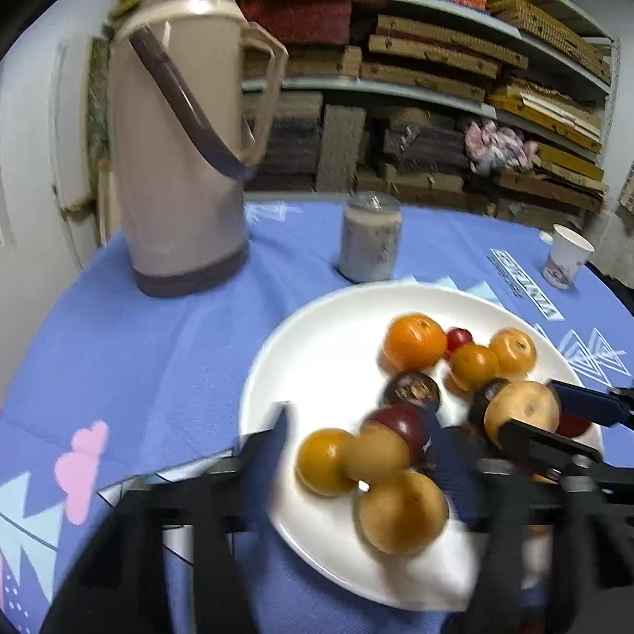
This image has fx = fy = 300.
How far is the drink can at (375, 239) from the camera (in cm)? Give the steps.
Physical size ≈ 6.1 cm
Opposite edges: (340, 233), (398, 243)
Size in the image = √((398 - 340)² + (243 - 233)²) = 59 px
Depth = focal length · physical size / size in the image = 300 · 6.1 / 59 = 31.0 cm
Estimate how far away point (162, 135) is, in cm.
17.5
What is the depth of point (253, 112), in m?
0.905
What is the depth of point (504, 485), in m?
0.068
